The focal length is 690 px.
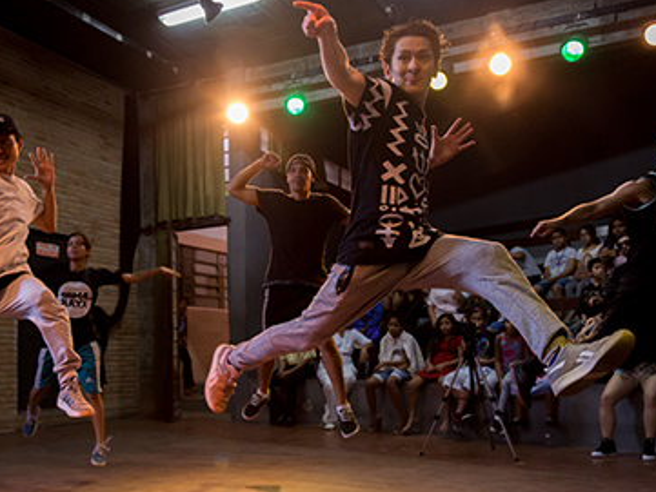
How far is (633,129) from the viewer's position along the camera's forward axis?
10625mm

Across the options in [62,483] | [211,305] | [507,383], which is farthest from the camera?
[211,305]

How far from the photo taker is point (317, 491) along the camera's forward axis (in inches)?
165

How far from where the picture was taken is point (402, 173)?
2969 millimetres

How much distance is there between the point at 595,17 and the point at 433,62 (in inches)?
220

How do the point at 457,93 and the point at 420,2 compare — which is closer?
the point at 420,2

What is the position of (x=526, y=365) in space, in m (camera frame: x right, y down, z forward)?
(1.90, 1.17, 6.77)

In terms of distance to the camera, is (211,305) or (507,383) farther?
(211,305)

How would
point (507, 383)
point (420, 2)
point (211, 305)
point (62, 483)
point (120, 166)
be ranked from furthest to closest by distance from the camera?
point (211, 305)
point (120, 166)
point (420, 2)
point (507, 383)
point (62, 483)

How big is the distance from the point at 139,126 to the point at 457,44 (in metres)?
5.02

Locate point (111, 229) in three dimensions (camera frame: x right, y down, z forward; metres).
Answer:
(-3.20, -0.24, 9.95)

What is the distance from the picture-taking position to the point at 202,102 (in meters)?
10.3

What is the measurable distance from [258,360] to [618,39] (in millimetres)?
6543

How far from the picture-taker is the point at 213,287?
14.8 meters

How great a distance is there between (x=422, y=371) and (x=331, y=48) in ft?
17.2

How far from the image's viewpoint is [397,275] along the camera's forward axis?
116 inches

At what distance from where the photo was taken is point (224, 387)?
352 cm

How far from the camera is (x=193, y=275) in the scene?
14.0 meters

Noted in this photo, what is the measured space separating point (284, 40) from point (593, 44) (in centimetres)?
382

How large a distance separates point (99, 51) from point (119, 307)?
3624 mm

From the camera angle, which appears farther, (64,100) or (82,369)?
(64,100)

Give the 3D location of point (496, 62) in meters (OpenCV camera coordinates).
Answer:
(1.90, -2.08, 8.19)

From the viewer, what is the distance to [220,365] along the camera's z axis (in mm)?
3535
